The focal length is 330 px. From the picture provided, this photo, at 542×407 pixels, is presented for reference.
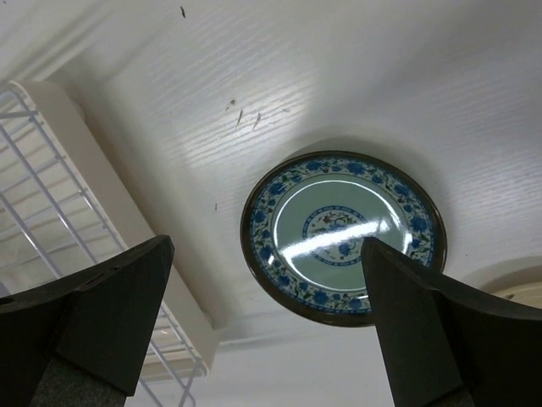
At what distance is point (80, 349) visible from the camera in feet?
0.265

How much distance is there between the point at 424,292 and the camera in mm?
84

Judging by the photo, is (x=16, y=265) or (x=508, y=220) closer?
(x=508, y=220)

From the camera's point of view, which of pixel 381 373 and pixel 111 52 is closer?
pixel 111 52

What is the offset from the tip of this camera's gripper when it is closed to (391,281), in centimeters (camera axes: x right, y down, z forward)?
(4.3, 0.7, -4.1)

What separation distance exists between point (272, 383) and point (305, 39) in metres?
0.335

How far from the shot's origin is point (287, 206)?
258mm

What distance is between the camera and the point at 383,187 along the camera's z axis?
23.0 centimetres

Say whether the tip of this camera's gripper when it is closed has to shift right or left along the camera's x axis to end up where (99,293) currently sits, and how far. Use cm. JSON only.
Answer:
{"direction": "left", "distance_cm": 4.3}

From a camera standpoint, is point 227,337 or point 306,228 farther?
point 227,337

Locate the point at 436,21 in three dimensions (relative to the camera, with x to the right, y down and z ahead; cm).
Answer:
(9.0, -10.2, 18.7)

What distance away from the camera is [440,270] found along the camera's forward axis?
0.232 meters

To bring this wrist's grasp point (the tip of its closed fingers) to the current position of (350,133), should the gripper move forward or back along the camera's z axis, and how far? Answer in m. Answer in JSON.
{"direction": "forward", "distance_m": 0.077}

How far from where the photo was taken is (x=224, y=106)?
24.2 centimetres

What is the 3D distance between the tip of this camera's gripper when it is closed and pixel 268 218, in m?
0.116

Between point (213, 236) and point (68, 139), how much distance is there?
0.440 feet

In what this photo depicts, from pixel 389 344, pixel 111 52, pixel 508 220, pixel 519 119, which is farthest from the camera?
pixel 111 52

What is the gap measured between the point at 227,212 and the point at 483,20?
21.4 cm

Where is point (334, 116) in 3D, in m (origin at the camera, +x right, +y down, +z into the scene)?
(0.038, -0.057, 0.224)

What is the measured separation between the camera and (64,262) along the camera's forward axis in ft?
1.107

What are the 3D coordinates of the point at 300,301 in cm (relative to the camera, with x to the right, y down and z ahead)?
(1.9, 8.6, 28.4)

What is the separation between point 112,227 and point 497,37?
28.5cm

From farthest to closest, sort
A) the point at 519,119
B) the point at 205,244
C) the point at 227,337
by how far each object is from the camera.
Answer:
the point at 227,337
the point at 205,244
the point at 519,119

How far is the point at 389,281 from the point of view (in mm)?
110

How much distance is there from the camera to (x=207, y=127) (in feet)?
0.828

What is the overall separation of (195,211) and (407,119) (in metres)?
0.183

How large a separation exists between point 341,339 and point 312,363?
0.047 m
